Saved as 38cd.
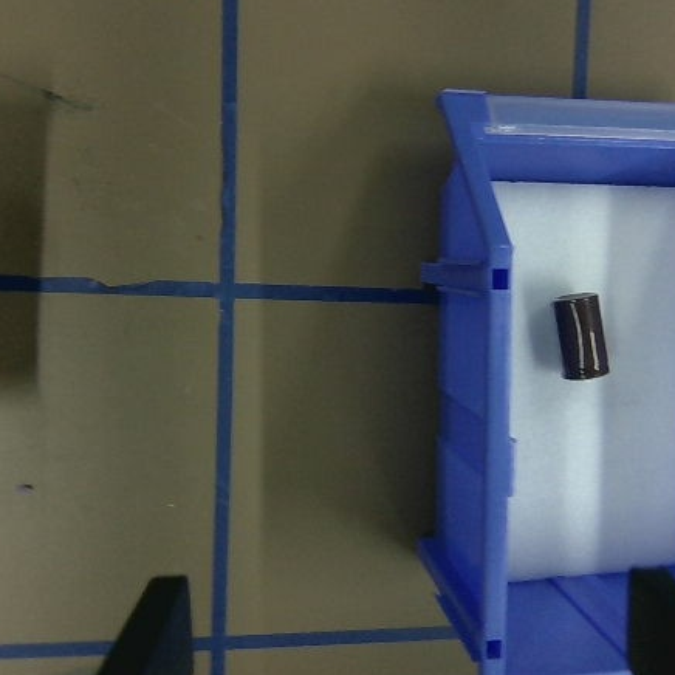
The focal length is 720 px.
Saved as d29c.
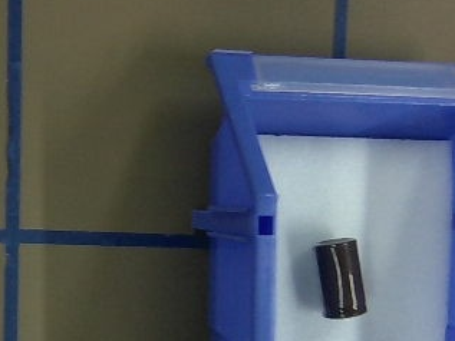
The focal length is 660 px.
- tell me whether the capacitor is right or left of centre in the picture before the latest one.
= right
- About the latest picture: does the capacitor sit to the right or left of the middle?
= right
